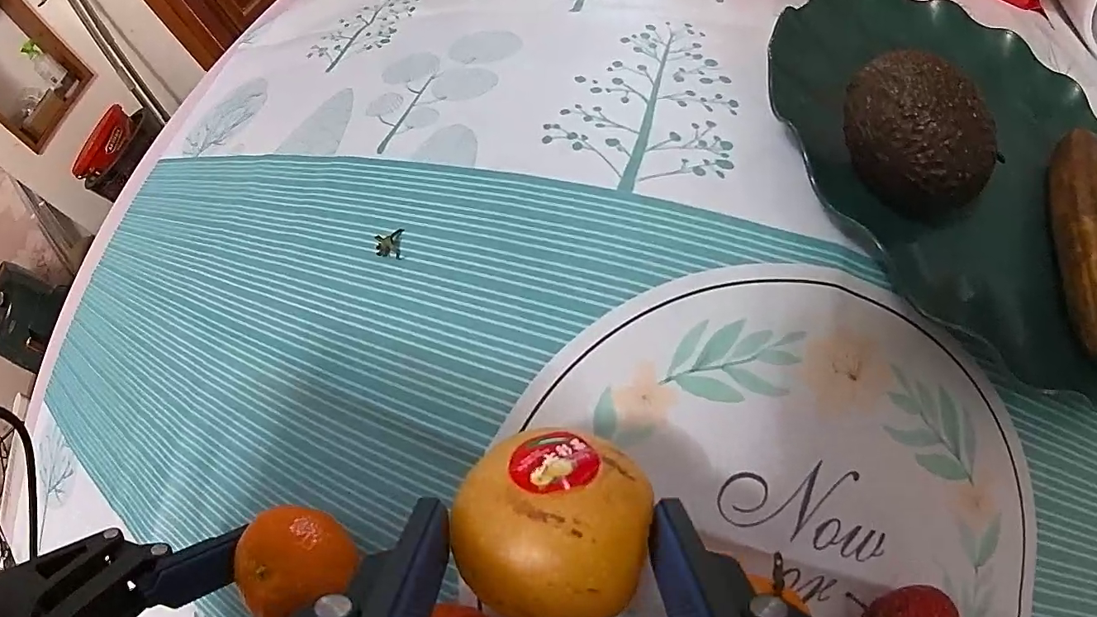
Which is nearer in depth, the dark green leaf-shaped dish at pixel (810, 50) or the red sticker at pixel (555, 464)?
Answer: The nearer one is the red sticker.
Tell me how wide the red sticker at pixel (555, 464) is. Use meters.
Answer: Looks like 0.020 m.
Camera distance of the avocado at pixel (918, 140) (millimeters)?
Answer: It's about 117 mm away.
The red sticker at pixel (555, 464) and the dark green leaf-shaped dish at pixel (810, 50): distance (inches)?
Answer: Straight line: 8.4 in.
